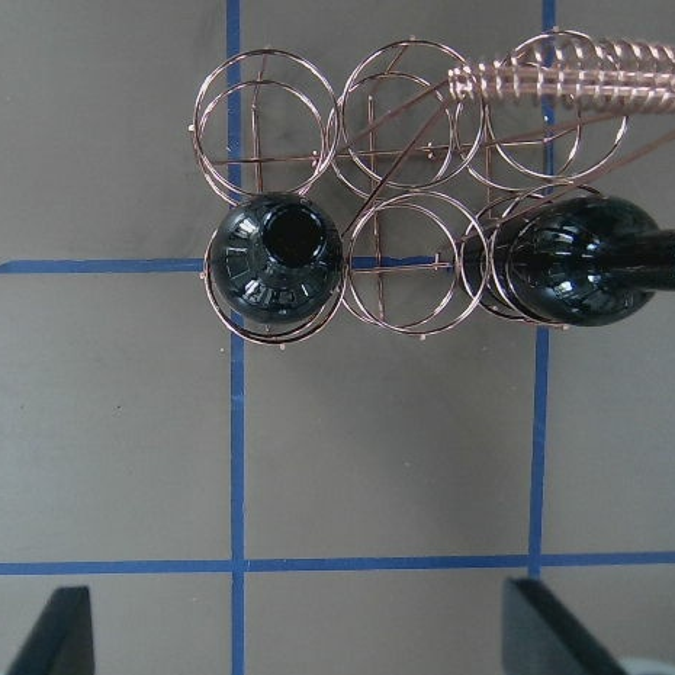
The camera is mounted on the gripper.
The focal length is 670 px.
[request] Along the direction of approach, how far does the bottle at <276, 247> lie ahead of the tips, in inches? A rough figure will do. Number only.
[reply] 4
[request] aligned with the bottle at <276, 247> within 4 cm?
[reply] No.
